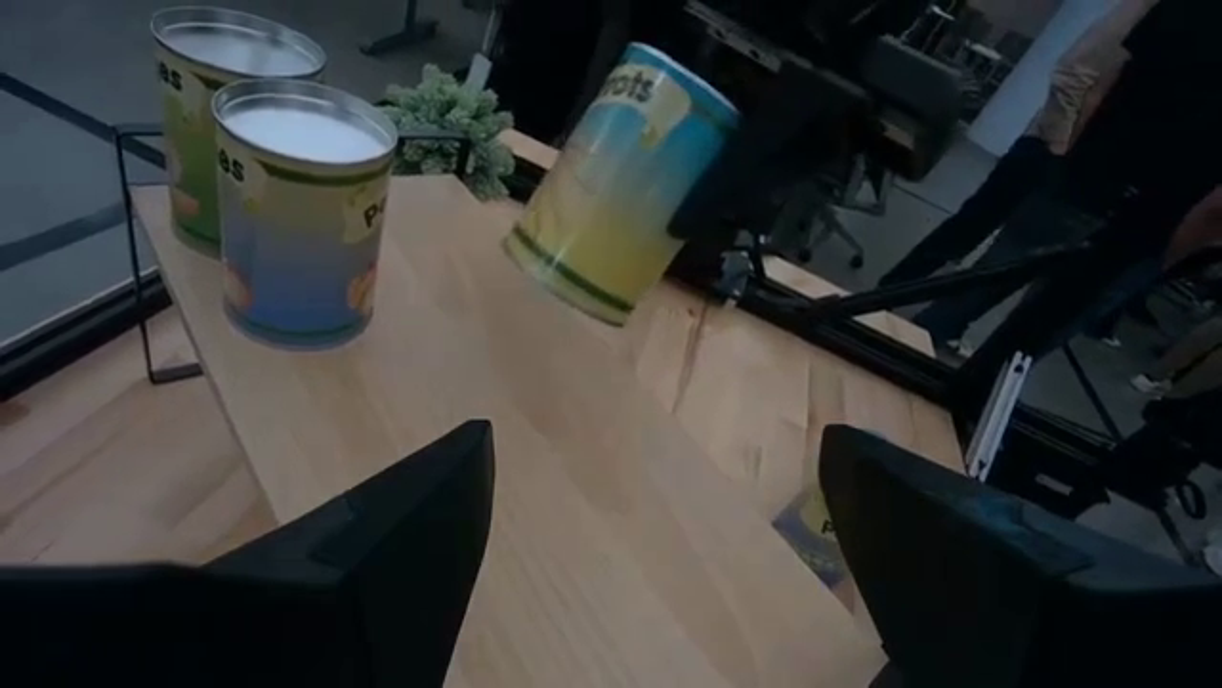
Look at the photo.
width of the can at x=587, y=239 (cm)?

5.5 cm

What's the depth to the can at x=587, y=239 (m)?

0.261 m

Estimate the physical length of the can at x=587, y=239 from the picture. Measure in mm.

105 mm

